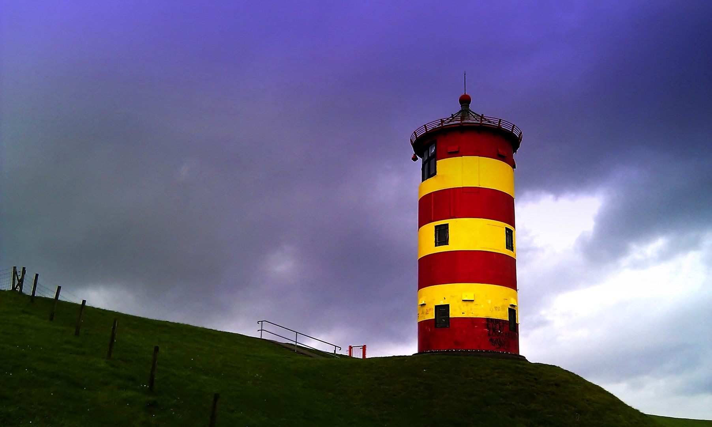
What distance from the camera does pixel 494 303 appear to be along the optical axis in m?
37.3

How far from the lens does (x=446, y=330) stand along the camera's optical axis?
3725 cm

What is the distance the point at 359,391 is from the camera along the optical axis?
31156 millimetres

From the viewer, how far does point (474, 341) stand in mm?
36531

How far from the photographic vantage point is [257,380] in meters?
31.2

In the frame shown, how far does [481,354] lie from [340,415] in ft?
37.0

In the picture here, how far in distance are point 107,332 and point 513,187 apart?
85.7ft

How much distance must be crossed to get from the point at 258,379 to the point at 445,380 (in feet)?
31.1

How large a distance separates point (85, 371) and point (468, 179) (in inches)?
953

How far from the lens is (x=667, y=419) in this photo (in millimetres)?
37125

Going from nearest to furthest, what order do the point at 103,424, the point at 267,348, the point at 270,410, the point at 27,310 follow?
the point at 103,424 < the point at 270,410 < the point at 27,310 < the point at 267,348

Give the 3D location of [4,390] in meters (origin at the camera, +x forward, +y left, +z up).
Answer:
(22.38, 12.56, -6.32)

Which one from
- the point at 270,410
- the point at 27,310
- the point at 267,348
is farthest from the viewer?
the point at 267,348

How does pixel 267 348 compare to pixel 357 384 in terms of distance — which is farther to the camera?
pixel 267 348

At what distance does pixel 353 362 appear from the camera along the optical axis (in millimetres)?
35062

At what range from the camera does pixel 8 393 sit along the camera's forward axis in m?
22.2

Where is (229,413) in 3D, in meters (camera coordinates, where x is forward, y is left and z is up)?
(25.94, 5.23, -8.27)

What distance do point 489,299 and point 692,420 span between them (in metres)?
14.6

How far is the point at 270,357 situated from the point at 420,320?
9.57 metres

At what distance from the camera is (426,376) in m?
32.5

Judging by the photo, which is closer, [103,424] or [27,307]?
[103,424]

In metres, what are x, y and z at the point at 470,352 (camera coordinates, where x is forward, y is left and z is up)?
(36.38, -6.65, -8.05)
